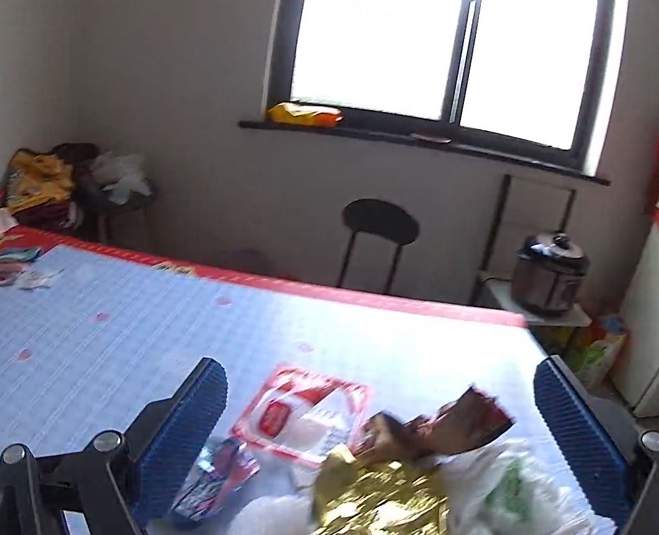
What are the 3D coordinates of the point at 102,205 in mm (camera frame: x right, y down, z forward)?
(-776, -197, 1125)

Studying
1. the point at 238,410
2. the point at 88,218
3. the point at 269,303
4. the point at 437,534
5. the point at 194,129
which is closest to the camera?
the point at 437,534

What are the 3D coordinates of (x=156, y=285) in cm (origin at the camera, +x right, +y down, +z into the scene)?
(-33.0, 3.6, 67.8)

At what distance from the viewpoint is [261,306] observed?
0.662 meters

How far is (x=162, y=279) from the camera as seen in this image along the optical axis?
2.301ft

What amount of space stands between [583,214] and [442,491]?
159.6cm

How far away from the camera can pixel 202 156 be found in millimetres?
1375

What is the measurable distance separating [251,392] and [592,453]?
46.5 cm

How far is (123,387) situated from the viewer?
45.3 centimetres

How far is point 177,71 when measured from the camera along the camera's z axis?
1229mm

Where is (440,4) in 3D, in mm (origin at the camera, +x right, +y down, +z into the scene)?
(404, -1045, 1216)

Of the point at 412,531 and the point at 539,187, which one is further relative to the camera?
the point at 539,187

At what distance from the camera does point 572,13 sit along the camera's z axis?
1.171m

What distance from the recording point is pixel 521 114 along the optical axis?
1.427 meters

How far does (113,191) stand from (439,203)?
1.215 metres

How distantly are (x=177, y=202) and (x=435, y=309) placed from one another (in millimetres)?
1166

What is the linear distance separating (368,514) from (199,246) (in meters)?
1.427

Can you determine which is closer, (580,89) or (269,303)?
(269,303)

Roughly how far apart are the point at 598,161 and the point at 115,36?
6.939 ft

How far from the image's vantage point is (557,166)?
4.456 ft

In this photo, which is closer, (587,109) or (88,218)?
(88,218)

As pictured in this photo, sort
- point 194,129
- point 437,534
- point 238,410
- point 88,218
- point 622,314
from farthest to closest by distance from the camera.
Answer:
point 622,314, point 194,129, point 88,218, point 238,410, point 437,534

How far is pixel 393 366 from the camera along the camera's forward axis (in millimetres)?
553
